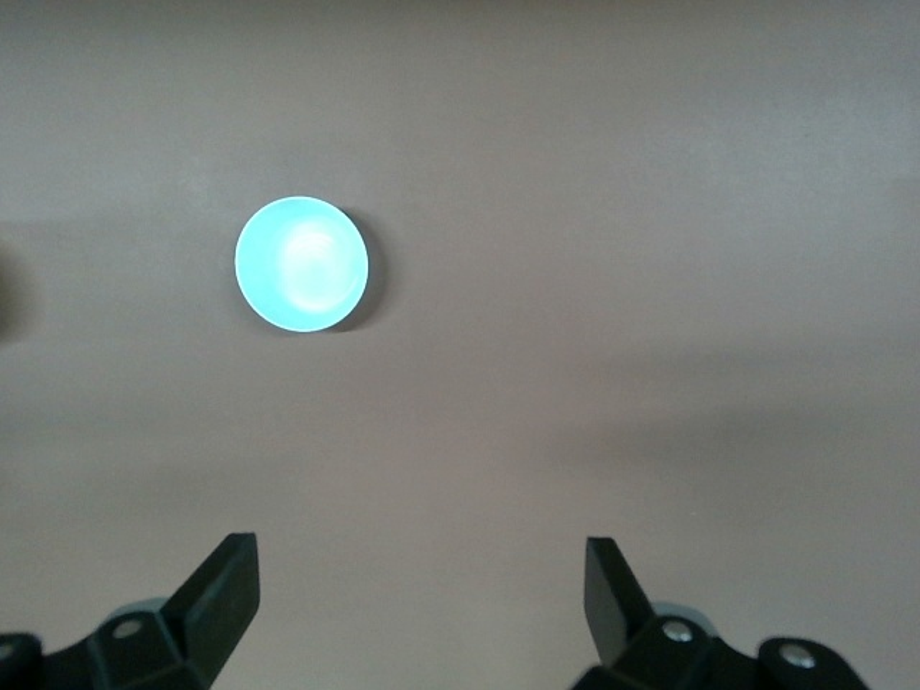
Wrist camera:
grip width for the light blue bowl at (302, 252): 12.0 cm
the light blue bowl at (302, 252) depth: 53.5 cm
